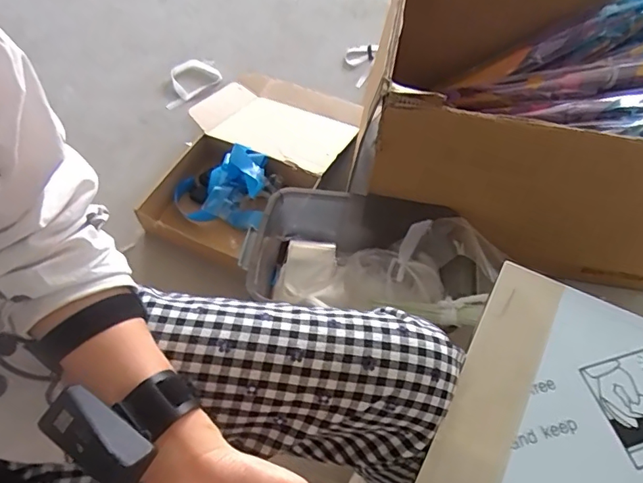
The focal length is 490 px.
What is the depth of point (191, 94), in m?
1.345
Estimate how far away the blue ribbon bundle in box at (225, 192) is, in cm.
113.0
